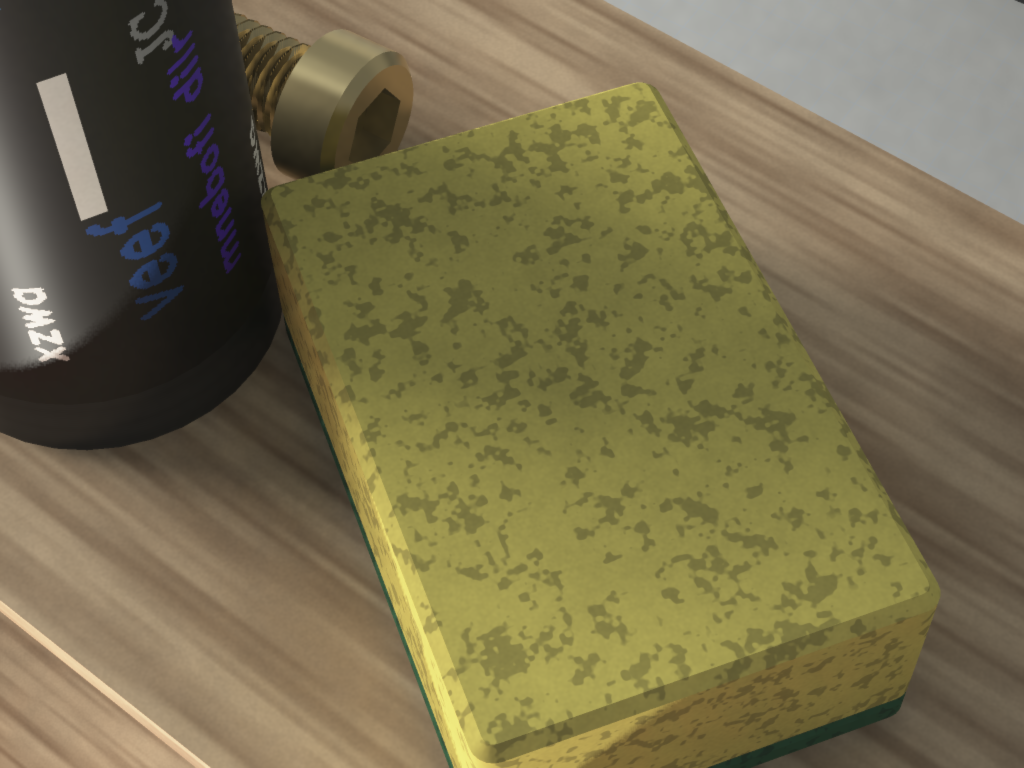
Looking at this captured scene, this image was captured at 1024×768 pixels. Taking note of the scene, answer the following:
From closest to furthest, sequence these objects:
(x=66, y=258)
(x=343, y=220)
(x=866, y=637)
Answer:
(x=866, y=637) → (x=66, y=258) → (x=343, y=220)

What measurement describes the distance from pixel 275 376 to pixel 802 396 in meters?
0.105

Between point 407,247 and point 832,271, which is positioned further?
point 832,271

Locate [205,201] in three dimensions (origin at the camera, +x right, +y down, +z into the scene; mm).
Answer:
(-50, -30, 309)

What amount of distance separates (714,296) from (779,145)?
0.082 meters

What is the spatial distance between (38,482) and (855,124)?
1713 mm

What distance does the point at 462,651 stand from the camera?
27.4 cm

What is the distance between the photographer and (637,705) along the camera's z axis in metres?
0.270

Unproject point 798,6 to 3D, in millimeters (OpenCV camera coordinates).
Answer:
(316, -416, 2067)

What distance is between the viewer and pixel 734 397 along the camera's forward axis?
298mm

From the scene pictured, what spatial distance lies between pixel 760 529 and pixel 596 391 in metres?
0.035

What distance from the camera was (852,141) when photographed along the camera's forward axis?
38.2cm

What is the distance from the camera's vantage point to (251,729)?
0.311 m

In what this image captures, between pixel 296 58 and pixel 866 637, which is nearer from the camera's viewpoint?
pixel 866 637

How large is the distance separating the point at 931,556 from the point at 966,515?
0.036ft

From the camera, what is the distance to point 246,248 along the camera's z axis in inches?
12.97

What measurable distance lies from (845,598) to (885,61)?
71.46 inches

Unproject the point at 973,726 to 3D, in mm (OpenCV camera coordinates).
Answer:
(76, 56, 309)

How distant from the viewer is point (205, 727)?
12.26 inches

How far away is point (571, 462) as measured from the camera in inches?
11.49

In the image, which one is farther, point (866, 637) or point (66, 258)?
point (66, 258)

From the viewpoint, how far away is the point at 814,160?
37.9 cm

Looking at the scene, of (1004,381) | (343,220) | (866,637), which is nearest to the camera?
(866,637)
